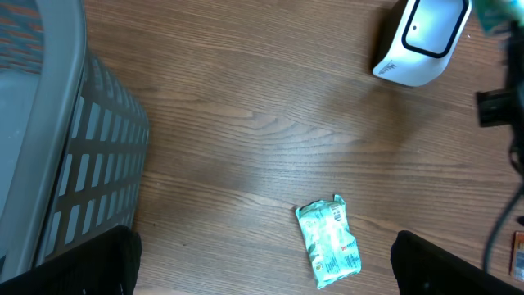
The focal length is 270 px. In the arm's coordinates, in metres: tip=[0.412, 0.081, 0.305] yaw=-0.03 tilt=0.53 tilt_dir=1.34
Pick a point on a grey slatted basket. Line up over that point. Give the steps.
Grey slatted basket: pixel (47, 114)
Spot straight below the gripper: (238, 182)
Gap right in the image ~ -0.104 m
Gap up in the image ~ 0.052 m
Image right, in the arm's axes = (cos(yaw), sin(yaw)) = (cos(-0.03), sin(-0.03)) = (1.000, -0.030)
Image up, in the arm's axes = (-sin(yaw), cos(yaw)) = (0.030, 1.000)
Move = gap right * image right + gap up * image up = -0.104 * (1.000, -0.030) + 0.052 * (0.030, 1.000) = (-0.102, 0.055) m
New position = tip + move = (0.412, 0.081) + (-0.102, 0.055) = (0.310, 0.136) m
Distance to move = sqrt((-0.102)**2 + 0.055**2) = 0.116 m
Lined up already (within 0.02 m)? 0.116 >= 0.02, so no
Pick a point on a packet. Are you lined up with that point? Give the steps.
Packet: pixel (330, 241)
Spot straight below the gripper: (238, 182)
Gap right in the image ~ 0.134 m
Gap up in the image ~ -0.083 m
Image right, in the arm's axes = (cos(yaw), sin(yaw)) = (cos(-0.03), sin(-0.03)) = (1.000, -0.030)
Image up, in the arm's axes = (-sin(yaw), cos(yaw)) = (0.030, 1.000)
Move = gap right * image right + gap up * image up = 0.134 * (1.000, -0.030) + (-0.083) * (0.030, 1.000) = (0.132, -0.087) m
New position = tip + move = (0.412, 0.081) + (0.132, -0.087) = (0.544, -0.006) m
Distance to move = sqrt(0.132**2 + (-0.087)**2) = 0.158 m
Lined up (within 0.02 m)? 0.158 >= 0.02, so no
